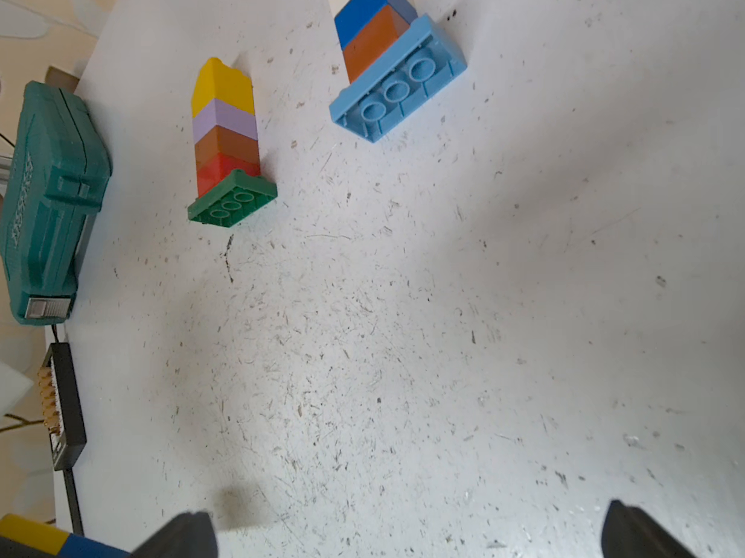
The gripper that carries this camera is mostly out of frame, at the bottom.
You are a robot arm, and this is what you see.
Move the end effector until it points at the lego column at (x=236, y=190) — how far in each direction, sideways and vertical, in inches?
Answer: Left by 4.4 in, then up by 1.3 in
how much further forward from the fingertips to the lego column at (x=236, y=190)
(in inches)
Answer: Roughly 8.3 in
